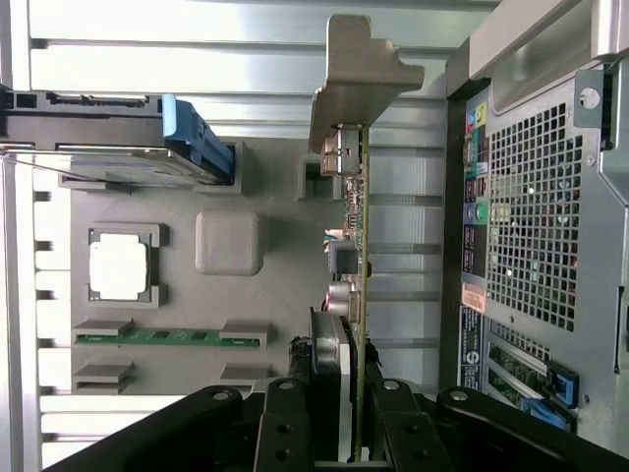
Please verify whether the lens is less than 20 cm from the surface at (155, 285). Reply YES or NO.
NO.
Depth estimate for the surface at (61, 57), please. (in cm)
30.6 cm.
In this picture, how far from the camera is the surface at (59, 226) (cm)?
31.0 cm.
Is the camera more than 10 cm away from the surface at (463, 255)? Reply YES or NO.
YES.
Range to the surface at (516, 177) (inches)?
9.0 in.
